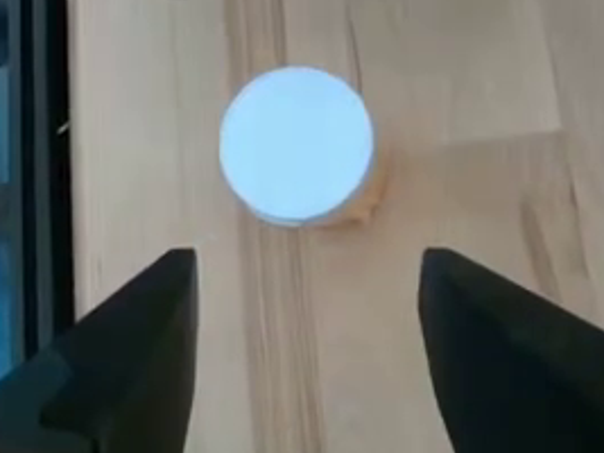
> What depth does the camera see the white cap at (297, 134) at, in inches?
8.4 in
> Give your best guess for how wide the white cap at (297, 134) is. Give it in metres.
0.045 m
